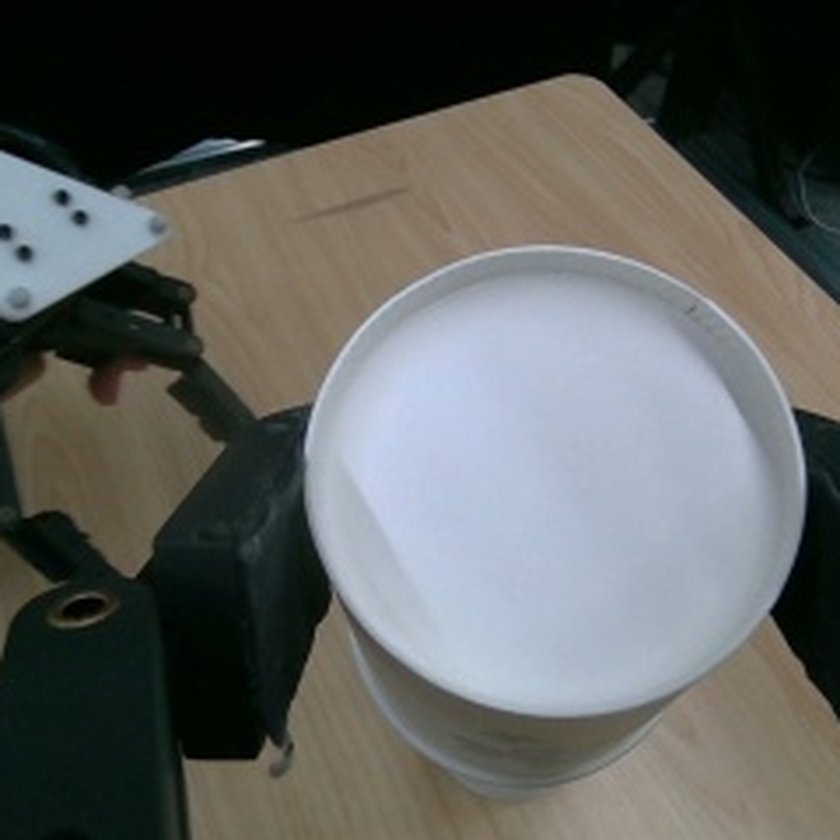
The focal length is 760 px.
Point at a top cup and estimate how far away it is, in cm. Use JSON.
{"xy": [554, 474], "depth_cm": 8.5}
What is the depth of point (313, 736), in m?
0.33
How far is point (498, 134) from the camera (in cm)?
57.7
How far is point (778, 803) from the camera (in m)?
0.32
